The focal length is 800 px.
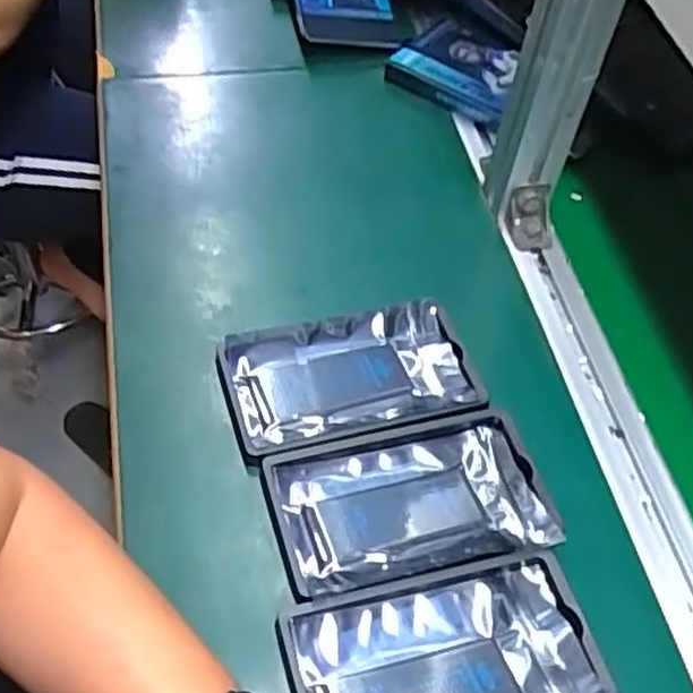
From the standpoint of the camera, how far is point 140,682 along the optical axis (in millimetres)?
329

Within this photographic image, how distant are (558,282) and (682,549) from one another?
0.713ft

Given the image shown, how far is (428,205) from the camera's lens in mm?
654

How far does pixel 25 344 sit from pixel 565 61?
3.335ft

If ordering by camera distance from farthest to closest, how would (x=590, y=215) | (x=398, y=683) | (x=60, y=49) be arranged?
(x=60, y=49), (x=590, y=215), (x=398, y=683)

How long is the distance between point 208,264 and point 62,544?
274mm

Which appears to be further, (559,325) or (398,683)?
(559,325)

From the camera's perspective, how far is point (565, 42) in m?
0.54

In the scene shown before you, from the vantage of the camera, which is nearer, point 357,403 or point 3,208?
point 357,403

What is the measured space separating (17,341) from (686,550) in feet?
3.63

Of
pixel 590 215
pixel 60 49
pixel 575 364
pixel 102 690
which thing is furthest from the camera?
pixel 60 49

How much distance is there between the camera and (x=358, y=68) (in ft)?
2.46

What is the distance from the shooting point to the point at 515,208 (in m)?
0.62

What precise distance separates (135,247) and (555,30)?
1.021 feet

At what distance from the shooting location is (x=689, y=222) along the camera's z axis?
0.76 m

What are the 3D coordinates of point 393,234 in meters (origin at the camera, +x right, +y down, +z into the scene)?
(0.035, -0.082, 0.631)

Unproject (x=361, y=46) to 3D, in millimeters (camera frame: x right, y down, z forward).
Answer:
(12, -261, 753)

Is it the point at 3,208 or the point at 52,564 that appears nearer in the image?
the point at 52,564

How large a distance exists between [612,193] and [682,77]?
0.11 meters

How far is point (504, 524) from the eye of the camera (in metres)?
0.45

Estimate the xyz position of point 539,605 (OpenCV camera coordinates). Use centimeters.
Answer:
(10.6, 14.3, 42.9)

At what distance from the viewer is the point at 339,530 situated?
447 millimetres

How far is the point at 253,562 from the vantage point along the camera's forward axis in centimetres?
43.6
